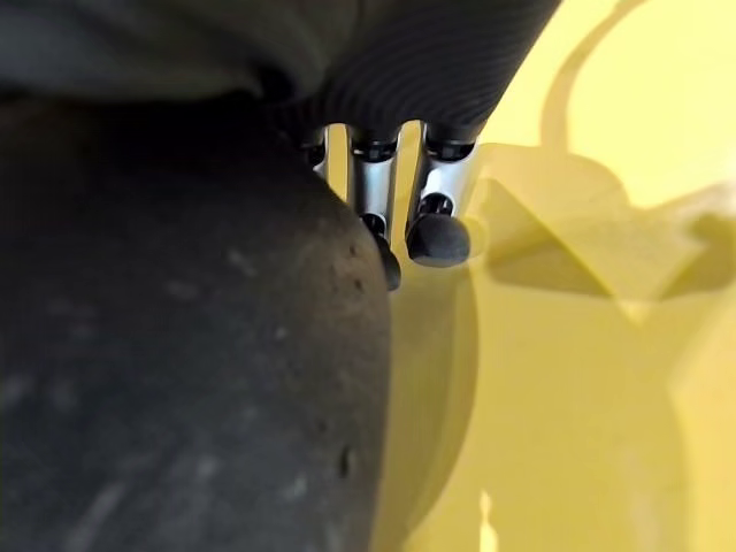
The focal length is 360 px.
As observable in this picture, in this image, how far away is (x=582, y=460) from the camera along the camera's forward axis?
0.134m

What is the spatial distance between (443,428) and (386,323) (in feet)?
0.363

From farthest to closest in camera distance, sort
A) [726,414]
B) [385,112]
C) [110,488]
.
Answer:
1. [726,414]
2. [385,112]
3. [110,488]

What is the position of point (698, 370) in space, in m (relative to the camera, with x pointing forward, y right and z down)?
(0.123, 0.119, 0.026)

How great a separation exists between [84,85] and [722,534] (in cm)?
19.6

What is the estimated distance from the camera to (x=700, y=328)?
0.125 metres

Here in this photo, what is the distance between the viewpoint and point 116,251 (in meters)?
0.040

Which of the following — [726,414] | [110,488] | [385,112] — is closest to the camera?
[110,488]

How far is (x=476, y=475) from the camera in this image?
150mm

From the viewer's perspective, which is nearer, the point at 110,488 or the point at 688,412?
the point at 110,488

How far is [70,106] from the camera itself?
0.138ft

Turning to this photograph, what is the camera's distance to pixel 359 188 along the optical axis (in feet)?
0.391

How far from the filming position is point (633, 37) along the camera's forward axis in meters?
0.141

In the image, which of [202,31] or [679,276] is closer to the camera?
[202,31]

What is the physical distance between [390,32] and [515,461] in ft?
0.494

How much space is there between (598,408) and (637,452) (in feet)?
0.058

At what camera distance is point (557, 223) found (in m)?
0.150

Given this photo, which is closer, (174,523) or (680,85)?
(174,523)

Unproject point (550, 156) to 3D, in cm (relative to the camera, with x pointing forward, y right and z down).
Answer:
(15.4, 8.4, -5.8)

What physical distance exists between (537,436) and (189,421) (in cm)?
14.3

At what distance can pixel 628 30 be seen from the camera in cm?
14.2

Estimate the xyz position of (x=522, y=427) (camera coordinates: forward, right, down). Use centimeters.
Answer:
(14.4, 6.8, 5.3)

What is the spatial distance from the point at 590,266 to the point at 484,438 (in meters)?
0.081
